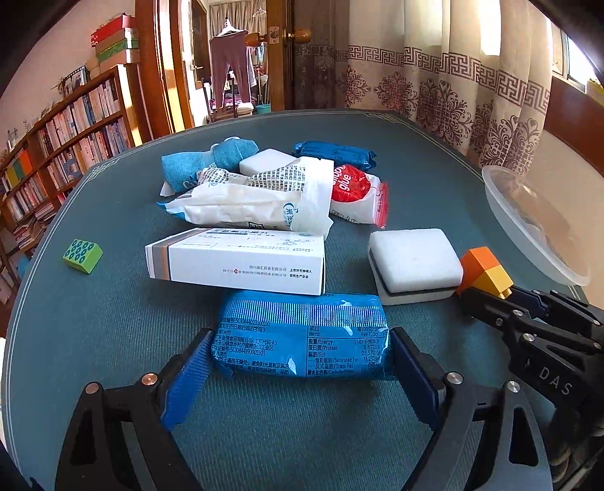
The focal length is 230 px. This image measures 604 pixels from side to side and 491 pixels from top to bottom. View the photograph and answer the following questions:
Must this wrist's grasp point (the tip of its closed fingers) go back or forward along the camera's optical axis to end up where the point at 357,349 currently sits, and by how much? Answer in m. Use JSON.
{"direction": "back", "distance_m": 0.030}

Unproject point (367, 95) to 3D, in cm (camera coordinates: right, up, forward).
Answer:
(19.0, 51.2, 54.0)

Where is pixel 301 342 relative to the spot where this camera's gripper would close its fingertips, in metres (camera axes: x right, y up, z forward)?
(-0.001, 0.001, -0.030)

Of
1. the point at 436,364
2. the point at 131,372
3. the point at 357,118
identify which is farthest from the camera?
the point at 357,118

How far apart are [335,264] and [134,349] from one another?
15.7 cm

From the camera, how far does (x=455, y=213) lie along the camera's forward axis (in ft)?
0.698

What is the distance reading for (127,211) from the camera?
0.711ft

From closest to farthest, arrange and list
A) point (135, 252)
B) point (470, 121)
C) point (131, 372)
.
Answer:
point (131, 372)
point (135, 252)
point (470, 121)

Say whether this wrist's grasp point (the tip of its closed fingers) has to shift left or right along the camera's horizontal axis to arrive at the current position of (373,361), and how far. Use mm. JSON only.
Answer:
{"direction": "right", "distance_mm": 32}

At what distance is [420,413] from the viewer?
67mm

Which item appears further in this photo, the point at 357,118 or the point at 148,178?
the point at 357,118

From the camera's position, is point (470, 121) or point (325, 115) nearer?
point (470, 121)

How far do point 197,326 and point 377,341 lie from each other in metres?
0.108

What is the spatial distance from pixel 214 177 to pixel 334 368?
160mm

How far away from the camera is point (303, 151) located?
0.789ft

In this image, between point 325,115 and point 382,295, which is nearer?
point 382,295

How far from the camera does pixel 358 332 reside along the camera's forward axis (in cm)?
10.5

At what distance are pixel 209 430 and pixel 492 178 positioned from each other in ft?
1.385

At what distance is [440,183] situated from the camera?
9.90 inches

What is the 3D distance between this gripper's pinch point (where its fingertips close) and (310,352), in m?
0.032

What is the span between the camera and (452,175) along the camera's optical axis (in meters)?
0.270

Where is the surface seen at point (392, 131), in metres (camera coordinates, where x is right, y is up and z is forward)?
(0.168, 0.257, 0.366)

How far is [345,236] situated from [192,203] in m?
0.124

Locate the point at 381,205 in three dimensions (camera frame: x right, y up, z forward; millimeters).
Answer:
(66, 52, 187)

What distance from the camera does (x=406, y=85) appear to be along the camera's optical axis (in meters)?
0.387

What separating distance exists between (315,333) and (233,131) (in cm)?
38.9

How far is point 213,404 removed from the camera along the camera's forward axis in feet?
0.344
